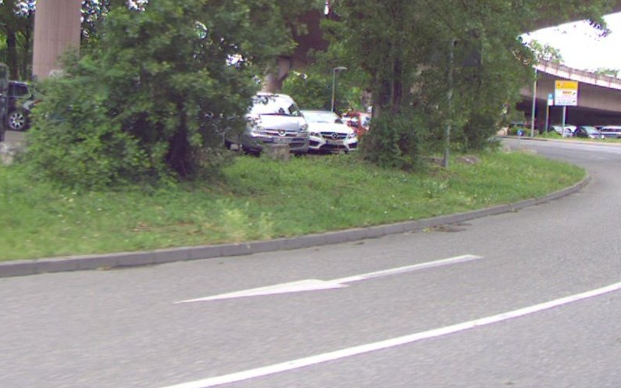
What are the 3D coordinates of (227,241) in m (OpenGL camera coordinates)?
(-1.03, -0.57, -9.62)

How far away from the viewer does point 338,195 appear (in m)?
13.3

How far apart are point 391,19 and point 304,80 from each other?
34.3 metres

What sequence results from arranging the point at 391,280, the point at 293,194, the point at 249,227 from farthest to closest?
the point at 293,194 → the point at 249,227 → the point at 391,280

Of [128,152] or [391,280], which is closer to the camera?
[391,280]

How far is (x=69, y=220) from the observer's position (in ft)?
31.1

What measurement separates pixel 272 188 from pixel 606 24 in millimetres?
17288

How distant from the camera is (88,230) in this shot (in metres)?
8.98

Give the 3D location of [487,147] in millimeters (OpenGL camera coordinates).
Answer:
(6369, 1710, -30477)

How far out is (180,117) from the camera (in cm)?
1262

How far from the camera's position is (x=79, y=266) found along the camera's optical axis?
7937 millimetres

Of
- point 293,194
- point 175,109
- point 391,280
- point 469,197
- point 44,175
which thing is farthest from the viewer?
point 469,197

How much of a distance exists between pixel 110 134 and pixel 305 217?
10.7 feet

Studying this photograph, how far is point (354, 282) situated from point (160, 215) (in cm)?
343

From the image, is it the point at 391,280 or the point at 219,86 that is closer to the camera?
the point at 391,280

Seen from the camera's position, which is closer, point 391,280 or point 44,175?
point 391,280

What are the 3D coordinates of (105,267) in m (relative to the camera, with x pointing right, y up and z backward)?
(-2.19, -0.77, -8.14)

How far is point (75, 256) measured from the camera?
800cm

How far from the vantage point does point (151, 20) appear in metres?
10.8

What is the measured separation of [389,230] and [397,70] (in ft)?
30.1

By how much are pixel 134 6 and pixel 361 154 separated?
32.4 ft

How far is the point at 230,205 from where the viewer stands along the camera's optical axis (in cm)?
1135

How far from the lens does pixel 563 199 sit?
1874 cm
